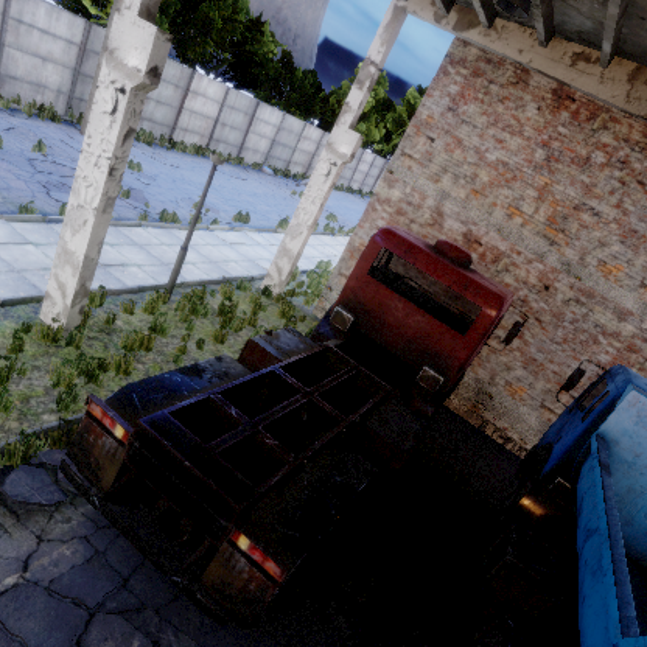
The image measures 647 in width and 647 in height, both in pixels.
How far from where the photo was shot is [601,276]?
11.6 m

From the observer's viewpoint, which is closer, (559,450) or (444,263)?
(559,450)

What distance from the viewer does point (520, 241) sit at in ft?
40.3

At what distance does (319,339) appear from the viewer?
1035 centimetres

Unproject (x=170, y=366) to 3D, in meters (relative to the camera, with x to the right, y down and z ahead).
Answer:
(-2.82, 0.81, 9.03)

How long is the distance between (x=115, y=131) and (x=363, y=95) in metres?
7.35

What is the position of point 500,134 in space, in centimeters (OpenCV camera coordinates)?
(411, -436, 1221)

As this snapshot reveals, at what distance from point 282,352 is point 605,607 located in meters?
5.52

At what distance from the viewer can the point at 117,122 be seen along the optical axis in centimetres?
711

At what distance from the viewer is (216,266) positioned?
14582 mm

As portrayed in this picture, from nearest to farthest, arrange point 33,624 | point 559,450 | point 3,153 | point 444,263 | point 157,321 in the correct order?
point 33,624, point 559,450, point 444,263, point 157,321, point 3,153

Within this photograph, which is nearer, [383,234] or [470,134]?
[383,234]

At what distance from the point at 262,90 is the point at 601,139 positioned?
111ft

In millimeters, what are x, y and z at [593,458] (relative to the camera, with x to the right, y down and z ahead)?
(3549, 1794, 6517)

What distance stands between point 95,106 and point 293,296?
28.2ft

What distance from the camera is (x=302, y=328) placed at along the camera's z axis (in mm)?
13527

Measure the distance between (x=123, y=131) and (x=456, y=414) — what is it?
33.7 feet

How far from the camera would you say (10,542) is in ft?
16.0

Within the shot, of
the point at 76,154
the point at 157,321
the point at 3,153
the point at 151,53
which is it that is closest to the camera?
the point at 151,53

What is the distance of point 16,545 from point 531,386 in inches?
449

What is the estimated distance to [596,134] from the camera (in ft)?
37.4

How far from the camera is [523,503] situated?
8.16 meters

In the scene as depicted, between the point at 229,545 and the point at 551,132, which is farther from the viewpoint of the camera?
the point at 551,132
